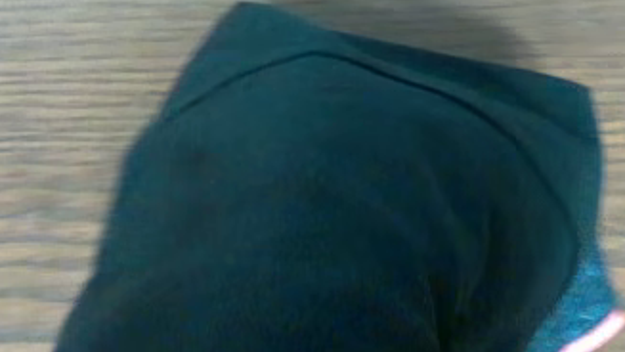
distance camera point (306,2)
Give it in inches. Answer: 11.5 in.
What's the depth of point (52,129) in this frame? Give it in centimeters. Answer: 28.4 cm.
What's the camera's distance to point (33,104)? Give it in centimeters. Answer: 28.7 cm.
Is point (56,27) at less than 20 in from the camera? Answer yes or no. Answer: Yes.
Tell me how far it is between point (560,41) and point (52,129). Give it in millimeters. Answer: 234 mm.
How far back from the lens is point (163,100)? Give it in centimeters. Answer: 28.3 cm.
